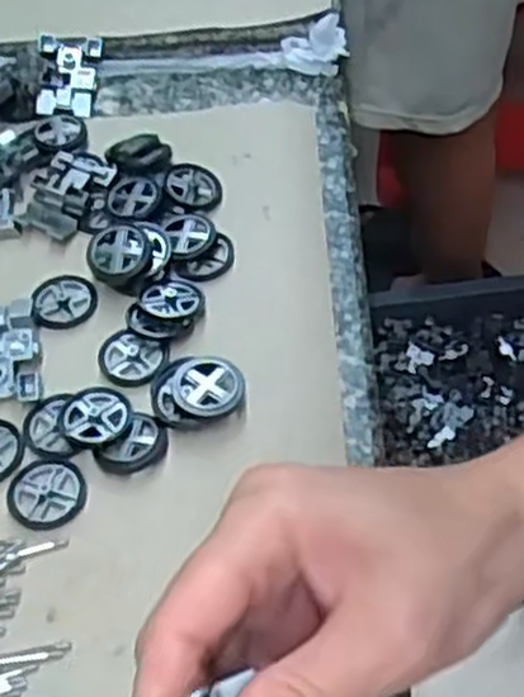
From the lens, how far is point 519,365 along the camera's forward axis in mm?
983

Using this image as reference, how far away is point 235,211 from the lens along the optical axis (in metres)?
0.432

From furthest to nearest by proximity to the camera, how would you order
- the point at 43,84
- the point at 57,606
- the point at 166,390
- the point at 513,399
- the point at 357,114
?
1. the point at 513,399
2. the point at 357,114
3. the point at 43,84
4. the point at 166,390
5. the point at 57,606

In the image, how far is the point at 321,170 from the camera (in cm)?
45.6

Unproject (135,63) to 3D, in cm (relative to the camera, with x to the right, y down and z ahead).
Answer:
(-6.8, -15.3, 50.4)

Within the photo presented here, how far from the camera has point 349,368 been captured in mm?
381

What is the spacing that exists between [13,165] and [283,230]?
0.429 ft

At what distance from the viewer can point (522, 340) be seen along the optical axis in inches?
39.58

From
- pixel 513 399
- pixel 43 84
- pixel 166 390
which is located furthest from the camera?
pixel 513 399

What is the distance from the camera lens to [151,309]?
0.394 metres

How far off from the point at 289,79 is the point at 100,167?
120 millimetres

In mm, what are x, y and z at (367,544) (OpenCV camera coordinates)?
(26, 48, 233)

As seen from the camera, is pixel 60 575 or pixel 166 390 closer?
pixel 60 575

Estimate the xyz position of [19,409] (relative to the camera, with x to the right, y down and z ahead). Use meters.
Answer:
(-0.094, 0.024, 0.373)

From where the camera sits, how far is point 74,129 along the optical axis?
467mm

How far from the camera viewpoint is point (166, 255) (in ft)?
1.349

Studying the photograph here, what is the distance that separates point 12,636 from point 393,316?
2.448 feet

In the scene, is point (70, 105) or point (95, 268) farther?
point (70, 105)

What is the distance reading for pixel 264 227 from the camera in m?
0.428

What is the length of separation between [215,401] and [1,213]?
155 mm

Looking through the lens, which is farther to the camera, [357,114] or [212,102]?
[357,114]

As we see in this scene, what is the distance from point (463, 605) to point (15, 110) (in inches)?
14.41

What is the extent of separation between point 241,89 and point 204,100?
0.071 ft
